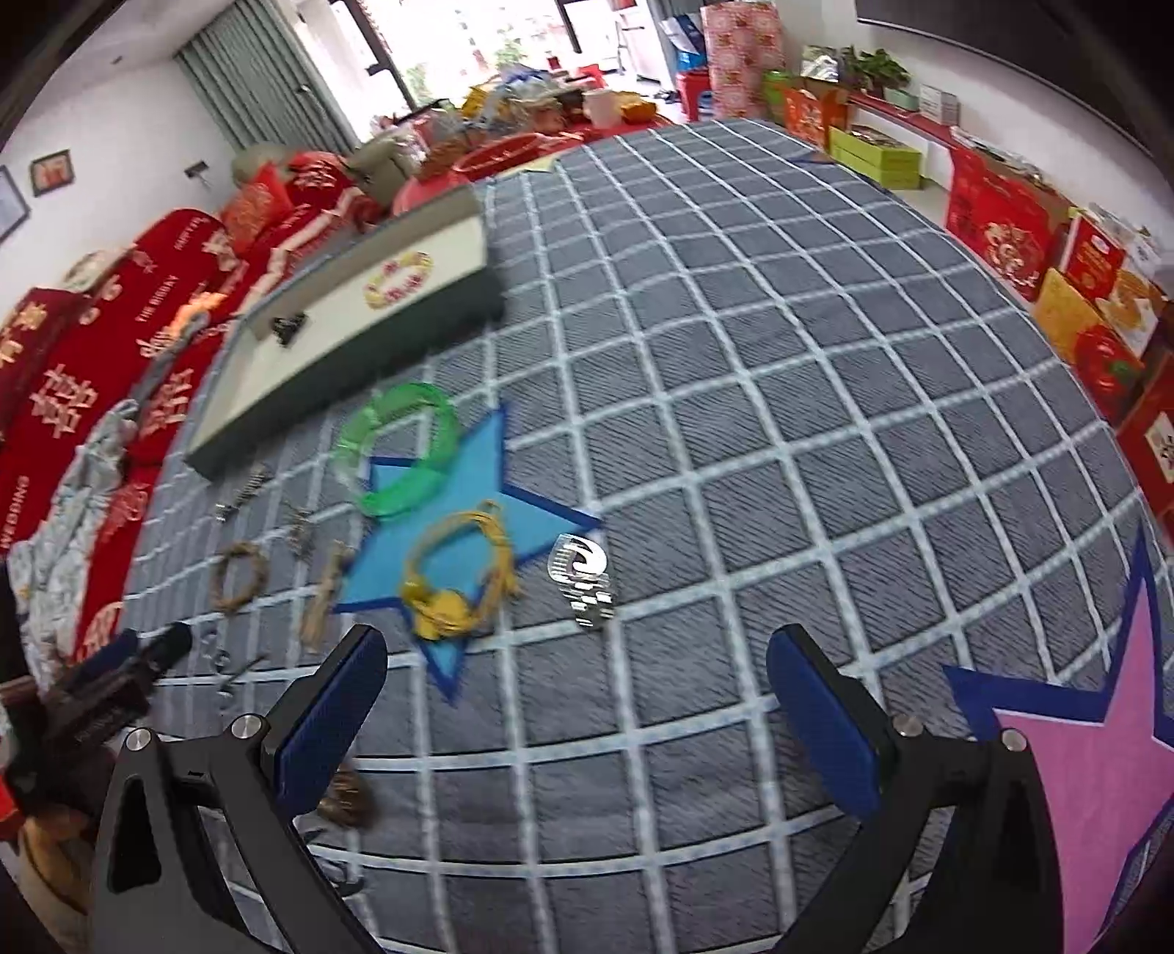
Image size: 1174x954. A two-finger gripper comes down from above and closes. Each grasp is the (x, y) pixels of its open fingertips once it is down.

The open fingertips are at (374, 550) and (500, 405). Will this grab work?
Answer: No

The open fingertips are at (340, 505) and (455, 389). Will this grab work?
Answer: Yes

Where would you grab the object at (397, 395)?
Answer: [[338, 507], [456, 385]]

